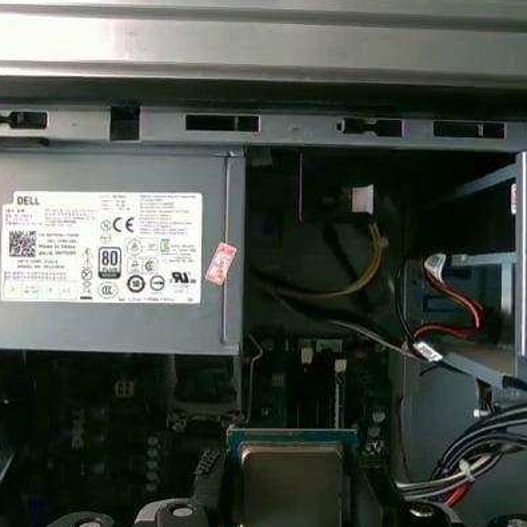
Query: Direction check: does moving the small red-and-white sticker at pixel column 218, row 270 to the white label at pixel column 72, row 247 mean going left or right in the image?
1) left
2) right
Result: 1)
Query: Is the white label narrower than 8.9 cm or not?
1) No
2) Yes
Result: 2)
